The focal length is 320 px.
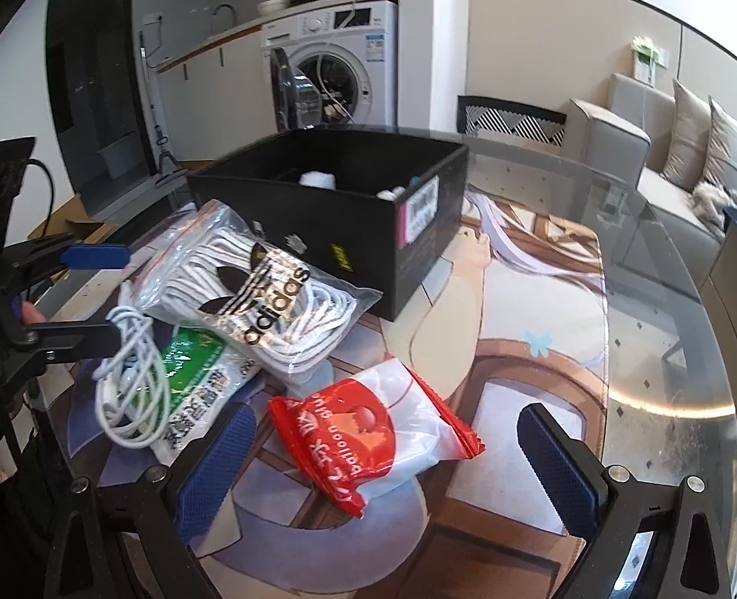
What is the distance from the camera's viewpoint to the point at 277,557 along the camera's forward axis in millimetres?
91

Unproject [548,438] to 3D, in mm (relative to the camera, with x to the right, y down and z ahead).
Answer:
(53, 41, 78)

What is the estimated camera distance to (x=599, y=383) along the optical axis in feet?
0.451

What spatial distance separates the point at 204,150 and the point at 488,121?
1.729m

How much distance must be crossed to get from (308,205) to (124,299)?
0.391ft

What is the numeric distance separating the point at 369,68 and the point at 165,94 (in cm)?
167.7

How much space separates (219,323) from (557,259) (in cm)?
23.8

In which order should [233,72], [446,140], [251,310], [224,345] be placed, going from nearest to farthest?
1. [251,310]
2. [224,345]
3. [446,140]
4. [233,72]

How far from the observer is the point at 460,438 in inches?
4.31

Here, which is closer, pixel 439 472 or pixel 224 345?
pixel 439 472

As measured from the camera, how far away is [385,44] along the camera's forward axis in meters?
0.857

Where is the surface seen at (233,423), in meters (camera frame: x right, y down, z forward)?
(-0.043, 0.039, 0.090)

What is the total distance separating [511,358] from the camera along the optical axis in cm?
15.7

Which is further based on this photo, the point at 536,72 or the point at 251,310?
the point at 536,72

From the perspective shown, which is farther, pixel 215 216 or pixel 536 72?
pixel 536 72

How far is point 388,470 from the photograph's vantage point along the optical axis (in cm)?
10.1

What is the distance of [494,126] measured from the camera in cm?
132.5

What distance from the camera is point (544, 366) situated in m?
0.151

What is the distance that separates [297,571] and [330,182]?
26.5cm

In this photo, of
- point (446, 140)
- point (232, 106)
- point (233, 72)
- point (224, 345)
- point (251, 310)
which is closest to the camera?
point (251, 310)

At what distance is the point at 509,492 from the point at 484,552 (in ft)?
0.094

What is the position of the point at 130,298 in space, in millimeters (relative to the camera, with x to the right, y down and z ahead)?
(-135, -3, 145)

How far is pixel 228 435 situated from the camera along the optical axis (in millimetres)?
85
